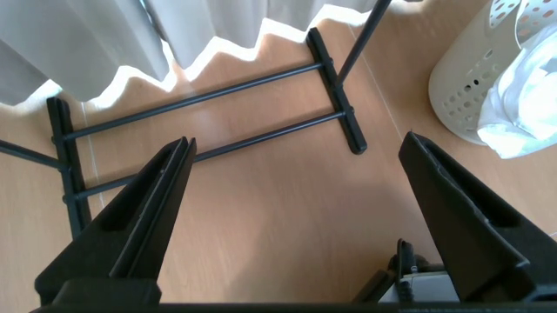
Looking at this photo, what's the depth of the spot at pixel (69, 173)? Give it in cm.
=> 71.1 centimeters
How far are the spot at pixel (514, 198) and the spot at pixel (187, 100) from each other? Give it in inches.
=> 37.7 inches
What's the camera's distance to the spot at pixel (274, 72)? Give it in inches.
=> 33.6 inches
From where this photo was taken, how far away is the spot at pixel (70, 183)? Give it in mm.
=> 706 millimeters
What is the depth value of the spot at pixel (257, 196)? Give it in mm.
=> 756 millimeters
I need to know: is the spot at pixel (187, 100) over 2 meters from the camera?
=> No
